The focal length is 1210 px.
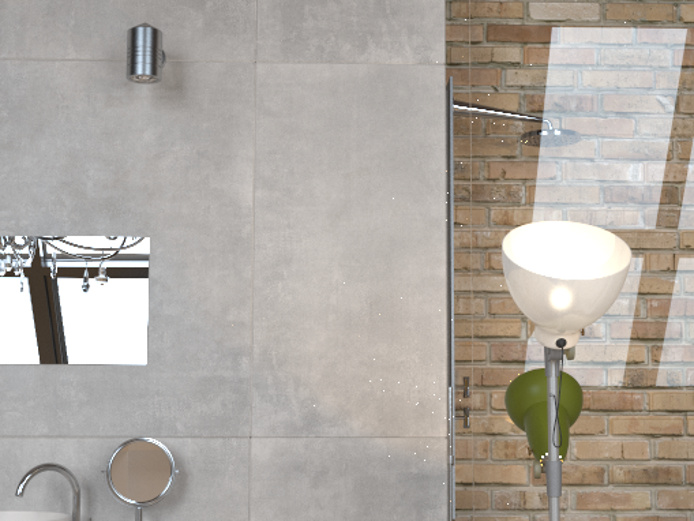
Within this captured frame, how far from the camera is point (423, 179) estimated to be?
365 centimetres

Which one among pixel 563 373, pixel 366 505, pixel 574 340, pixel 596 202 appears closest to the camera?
pixel 574 340

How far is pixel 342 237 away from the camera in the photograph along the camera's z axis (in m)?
3.62

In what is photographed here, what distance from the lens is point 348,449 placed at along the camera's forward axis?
11.6ft

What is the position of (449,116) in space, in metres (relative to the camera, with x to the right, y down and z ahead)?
(0.33, -0.46, 3.85)

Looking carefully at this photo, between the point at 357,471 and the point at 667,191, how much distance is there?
122 centimetres

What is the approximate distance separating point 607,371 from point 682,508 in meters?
0.37

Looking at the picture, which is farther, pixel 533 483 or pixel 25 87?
pixel 25 87

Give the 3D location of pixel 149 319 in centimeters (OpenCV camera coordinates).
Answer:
(-58, 18, 358)

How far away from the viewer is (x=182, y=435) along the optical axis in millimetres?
3542

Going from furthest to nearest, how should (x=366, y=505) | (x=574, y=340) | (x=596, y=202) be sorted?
(x=366, y=505) > (x=596, y=202) > (x=574, y=340)

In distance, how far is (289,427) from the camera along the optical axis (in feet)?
11.6

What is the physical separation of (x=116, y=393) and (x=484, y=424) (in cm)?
119

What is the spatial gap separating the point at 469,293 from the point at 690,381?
3.87 ft

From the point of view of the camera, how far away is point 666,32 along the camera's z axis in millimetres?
3060

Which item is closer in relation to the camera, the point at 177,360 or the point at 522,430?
the point at 522,430

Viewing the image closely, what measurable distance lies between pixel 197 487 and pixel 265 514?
21 centimetres

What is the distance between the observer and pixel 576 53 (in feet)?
10.0

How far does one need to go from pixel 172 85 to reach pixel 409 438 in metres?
1.28

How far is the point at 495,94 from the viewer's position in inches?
119

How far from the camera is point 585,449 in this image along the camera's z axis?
293 cm

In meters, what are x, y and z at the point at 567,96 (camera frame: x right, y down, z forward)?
(0.56, -0.41, 3.04)
